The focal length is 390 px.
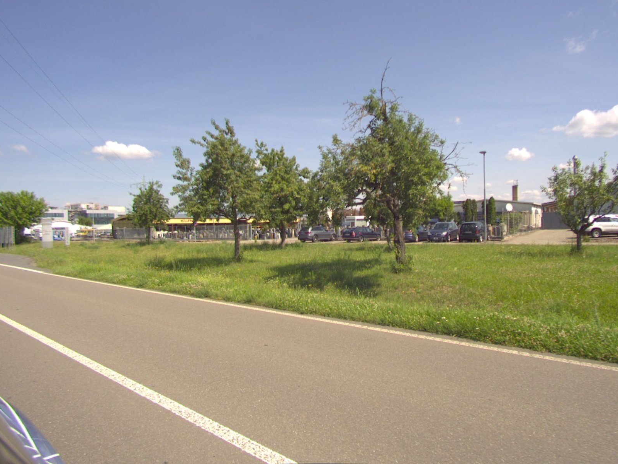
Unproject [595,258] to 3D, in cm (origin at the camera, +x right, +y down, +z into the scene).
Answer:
(950, 84, 1236)

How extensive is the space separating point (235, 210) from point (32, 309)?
891 centimetres

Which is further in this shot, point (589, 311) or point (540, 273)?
point (540, 273)

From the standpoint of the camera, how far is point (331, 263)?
14933mm

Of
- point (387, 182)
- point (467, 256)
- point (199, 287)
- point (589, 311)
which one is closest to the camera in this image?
point (589, 311)

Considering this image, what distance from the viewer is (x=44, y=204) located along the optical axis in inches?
2177

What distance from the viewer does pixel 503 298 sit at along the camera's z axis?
8.28m

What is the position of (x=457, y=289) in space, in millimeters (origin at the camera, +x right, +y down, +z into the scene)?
(3609, 1346, 9247)

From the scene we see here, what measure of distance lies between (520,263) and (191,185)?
40.7 feet

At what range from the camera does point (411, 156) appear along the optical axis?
9724 millimetres

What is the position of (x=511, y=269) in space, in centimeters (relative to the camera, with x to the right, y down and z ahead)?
(592, 106, 1101)

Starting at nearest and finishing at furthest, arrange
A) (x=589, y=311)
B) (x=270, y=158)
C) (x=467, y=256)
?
(x=589, y=311) < (x=467, y=256) < (x=270, y=158)

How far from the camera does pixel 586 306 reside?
7076 millimetres

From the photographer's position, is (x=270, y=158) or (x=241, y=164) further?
(x=270, y=158)

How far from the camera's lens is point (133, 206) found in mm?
34780

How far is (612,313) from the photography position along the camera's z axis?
6.75 m

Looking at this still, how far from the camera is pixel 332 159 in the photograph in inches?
504

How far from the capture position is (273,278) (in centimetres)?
1285

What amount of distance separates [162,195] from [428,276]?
29.2 m

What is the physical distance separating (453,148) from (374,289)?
4.41 m

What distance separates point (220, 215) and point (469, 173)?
10.9 meters

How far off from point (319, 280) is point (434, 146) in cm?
513
